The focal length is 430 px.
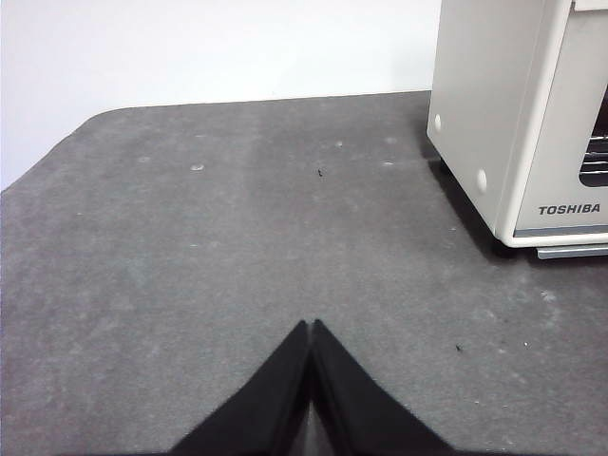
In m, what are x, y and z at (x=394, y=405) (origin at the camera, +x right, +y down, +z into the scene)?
(0.015, 0.031, 0.076)

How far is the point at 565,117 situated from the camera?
0.25 metres

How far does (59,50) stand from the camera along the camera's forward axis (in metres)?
0.66

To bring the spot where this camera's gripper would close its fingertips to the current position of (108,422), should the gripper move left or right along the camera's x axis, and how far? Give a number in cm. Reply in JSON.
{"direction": "left", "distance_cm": 11.2}

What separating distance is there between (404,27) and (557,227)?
482 millimetres

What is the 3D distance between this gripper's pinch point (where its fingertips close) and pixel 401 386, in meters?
0.15

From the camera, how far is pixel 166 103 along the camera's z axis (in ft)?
2.34

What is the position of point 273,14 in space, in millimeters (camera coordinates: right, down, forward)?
(-57, -321, 650)

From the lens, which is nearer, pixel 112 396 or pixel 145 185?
pixel 112 396

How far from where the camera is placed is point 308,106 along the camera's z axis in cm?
67.9

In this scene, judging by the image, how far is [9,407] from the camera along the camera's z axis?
248 mm

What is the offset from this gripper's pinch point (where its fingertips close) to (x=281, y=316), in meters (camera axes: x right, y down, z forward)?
(-0.021, 0.031, 0.174)

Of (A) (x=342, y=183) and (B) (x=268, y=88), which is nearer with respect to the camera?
(A) (x=342, y=183)

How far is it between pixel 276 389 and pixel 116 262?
0.32 meters

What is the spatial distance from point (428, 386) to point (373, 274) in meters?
0.10

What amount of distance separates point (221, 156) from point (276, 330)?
0.30 m

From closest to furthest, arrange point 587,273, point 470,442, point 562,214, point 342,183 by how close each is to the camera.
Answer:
point 470,442 → point 562,214 → point 587,273 → point 342,183

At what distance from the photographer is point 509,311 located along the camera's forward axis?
0.954 ft

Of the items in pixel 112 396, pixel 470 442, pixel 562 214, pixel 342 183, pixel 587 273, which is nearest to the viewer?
pixel 470 442

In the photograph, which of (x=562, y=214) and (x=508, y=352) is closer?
(x=508, y=352)

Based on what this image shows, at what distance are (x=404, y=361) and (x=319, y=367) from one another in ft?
0.60

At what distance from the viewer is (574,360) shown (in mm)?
256

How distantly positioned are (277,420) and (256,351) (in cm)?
20.4

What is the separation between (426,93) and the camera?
2.296 ft

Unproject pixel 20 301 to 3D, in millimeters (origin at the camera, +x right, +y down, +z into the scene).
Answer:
(-218, 55, 325)

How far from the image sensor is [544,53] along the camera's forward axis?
0.769ft

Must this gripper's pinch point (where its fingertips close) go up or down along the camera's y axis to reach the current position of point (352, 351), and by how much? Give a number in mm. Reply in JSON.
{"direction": "down", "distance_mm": 47}
